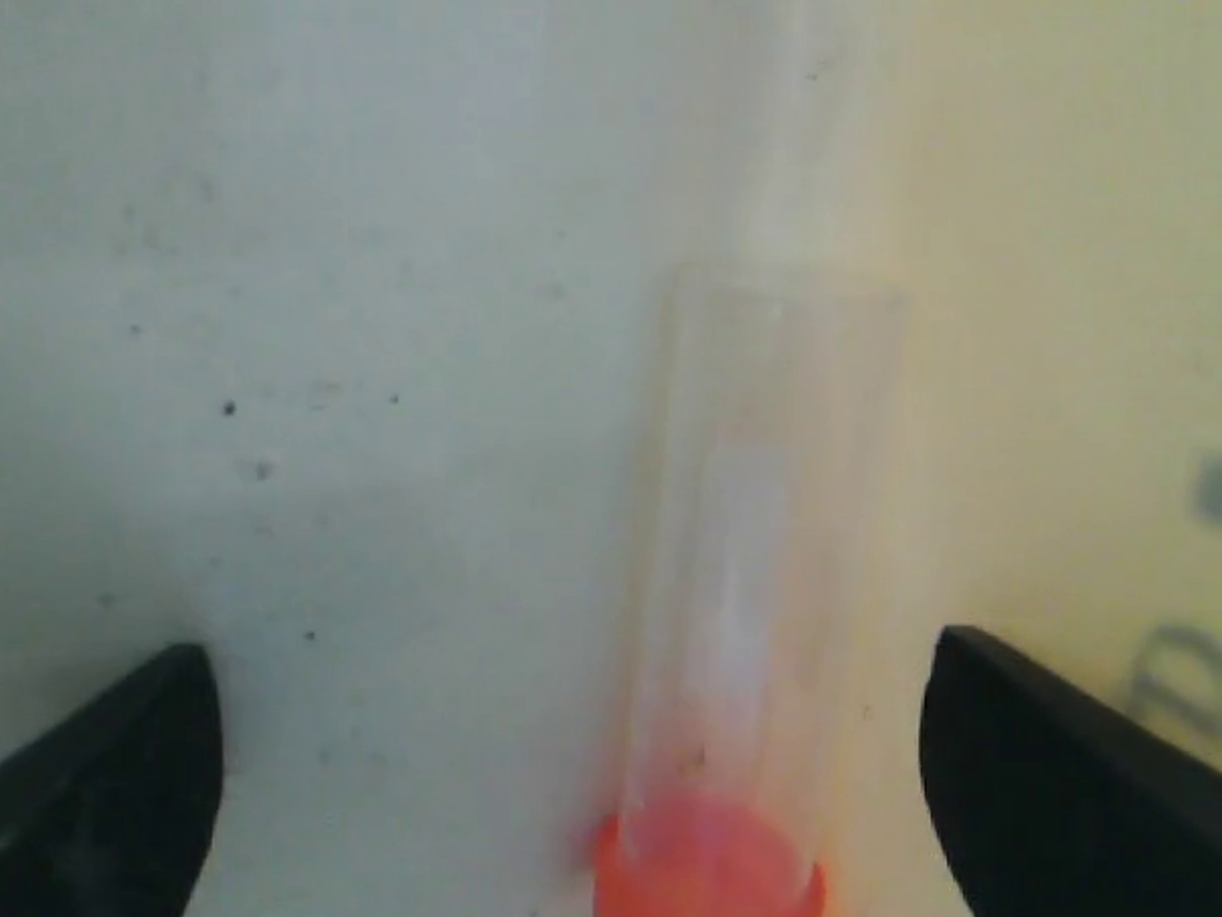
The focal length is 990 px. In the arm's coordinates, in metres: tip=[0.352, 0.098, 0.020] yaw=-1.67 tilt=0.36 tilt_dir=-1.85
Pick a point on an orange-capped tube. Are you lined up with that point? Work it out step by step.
Orange-capped tube: at (711, 885)
Spot straight below the gripper: (515, 617)
Error right in the picture ~ 0.026 m
Error up in the picture ~ -0.043 m
Picture right, in the arm's axes = (cos(yaw), sin(yaw)) = (cos(-1.67), sin(-1.67)) = (-0.099, -0.995)
Picture up, in the arm's axes = (-sin(yaw), cos(yaw)) = (0.995, -0.099)
Move = error right * picture right + error up * picture up = 0.026 * (-0.099, -0.995) + (-0.043) * (0.995, -0.099) = (-0.045, -0.022) m
Target = tip + move = (0.352, 0.098) + (-0.045, -0.022) = (0.307, 0.076) m
Distance to move = sqrt((-0.045)**2 + (-0.022)**2) = 0.050 m
Lined up (within 0.02 m)? 0.050 >= 0.02, so no
